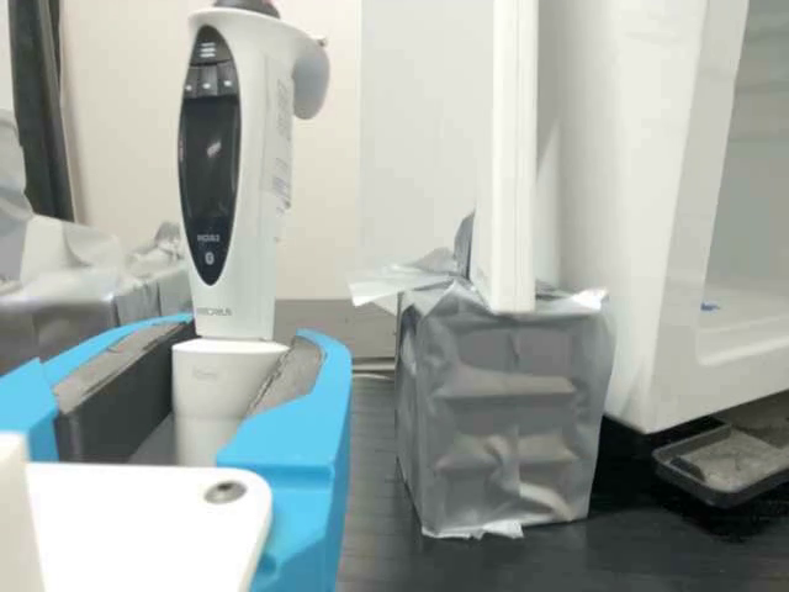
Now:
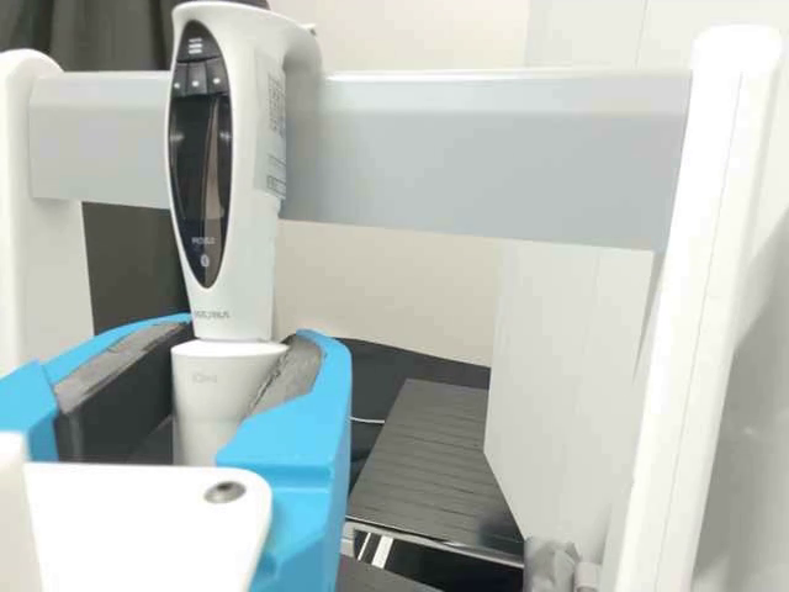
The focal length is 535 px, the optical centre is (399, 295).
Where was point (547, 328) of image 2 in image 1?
[405, 113]
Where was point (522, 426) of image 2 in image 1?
[391, 224]
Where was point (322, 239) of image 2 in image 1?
[155, 225]
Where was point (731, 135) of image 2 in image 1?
out of view
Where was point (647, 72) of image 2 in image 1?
out of view
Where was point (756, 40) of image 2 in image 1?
out of view
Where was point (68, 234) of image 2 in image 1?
out of view
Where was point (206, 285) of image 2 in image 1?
moved
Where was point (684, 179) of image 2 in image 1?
out of view
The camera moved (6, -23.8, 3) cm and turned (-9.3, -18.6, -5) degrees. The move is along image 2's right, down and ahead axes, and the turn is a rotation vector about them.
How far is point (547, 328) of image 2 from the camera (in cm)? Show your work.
Match in image 1: (405, 113)
Lens distortion: small
With the camera's turn undone = (405, 113) rotated by (9.3, 18.6, 5) degrees = (617, 2)
Disparity in y = 2 − 328 = -326 px
Pixels from centre = 2 − 295 = -293 px
Depth = (focal length × move down − pixels from centre × move ahead) / disparity = (535 × (-23.8) − (-293) × 3) / (-326) = (-12733 − (-879)) / (-326) = -11854 / (-326) = 36.4 cm
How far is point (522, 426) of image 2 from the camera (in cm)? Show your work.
Match in image 1: (391, 224)
Lens distortion: small
With the camera's turn undone = (391, 224) rotated by (9.3, 18.6, 5) degrees = (585, 133)
Disparity in y = 133 − 426 = -293 px
Pixels from centre = 133 − 295 = -162 px
Depth = (focal length × move down − pixels from centre × move ahead) / disparity = (535 × (-23.8) − (-162) × 3) / (-293) = (-12733 − (-486)) / (-293) = -12247 / (-293) = 41.8 cm
